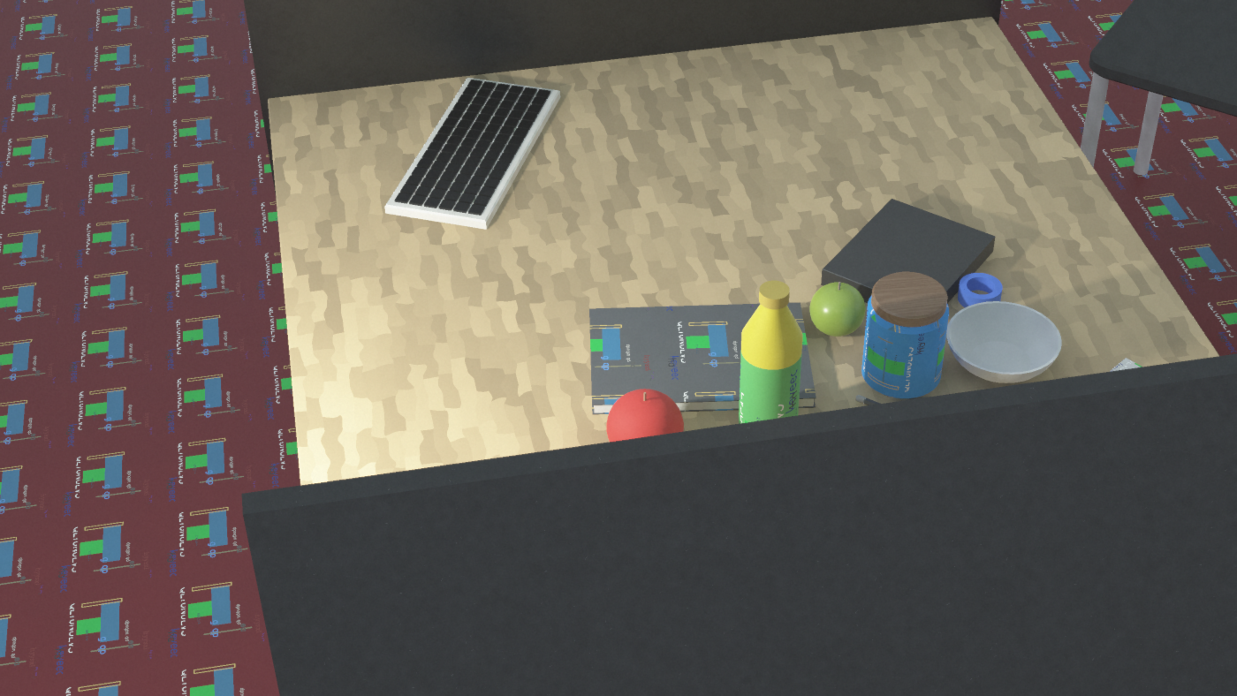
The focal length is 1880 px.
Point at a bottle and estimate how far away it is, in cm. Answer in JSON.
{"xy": [770, 358], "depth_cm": 187.5}
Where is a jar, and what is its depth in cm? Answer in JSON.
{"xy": [905, 335], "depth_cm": 195.7}
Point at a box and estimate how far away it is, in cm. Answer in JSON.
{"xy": [909, 250], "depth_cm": 218.1}
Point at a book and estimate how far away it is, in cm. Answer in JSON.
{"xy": [678, 354], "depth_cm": 206.1}
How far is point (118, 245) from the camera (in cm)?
359.3
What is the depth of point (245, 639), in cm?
283.2
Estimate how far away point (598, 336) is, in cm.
208.6
